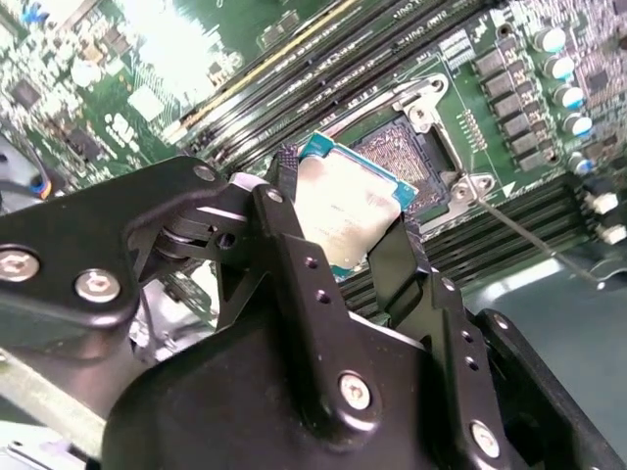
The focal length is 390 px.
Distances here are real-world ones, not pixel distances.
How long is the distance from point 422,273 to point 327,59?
99 mm

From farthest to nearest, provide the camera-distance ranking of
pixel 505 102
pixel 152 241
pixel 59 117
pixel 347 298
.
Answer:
pixel 347 298, pixel 59 117, pixel 505 102, pixel 152 241

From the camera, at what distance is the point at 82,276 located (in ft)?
0.200

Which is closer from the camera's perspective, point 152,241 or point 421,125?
point 152,241

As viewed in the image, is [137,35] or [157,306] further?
[157,306]

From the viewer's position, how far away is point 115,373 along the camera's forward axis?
0.061 meters

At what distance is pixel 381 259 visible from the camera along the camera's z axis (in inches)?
5.83

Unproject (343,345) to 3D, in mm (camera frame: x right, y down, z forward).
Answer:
(6, 20, 69)

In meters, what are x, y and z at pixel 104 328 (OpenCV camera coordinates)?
(-0.031, 0.014, 0.057)

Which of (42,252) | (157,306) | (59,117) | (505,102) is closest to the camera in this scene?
(42,252)

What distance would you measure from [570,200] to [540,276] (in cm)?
4.8

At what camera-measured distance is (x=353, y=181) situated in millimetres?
140

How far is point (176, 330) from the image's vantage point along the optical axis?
283 mm

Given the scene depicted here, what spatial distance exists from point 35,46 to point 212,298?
15.6cm

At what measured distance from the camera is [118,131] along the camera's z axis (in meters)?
0.190

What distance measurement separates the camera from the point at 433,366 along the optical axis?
0.085 m

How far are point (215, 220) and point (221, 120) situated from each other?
0.311ft

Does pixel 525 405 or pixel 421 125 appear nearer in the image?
pixel 525 405

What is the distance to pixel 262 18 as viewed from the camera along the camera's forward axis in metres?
0.160

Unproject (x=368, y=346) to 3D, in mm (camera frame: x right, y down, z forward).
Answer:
(12, 24, 83)

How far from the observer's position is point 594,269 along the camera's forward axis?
19.7 centimetres

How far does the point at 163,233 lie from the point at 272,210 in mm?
28

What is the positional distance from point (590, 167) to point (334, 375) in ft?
0.591
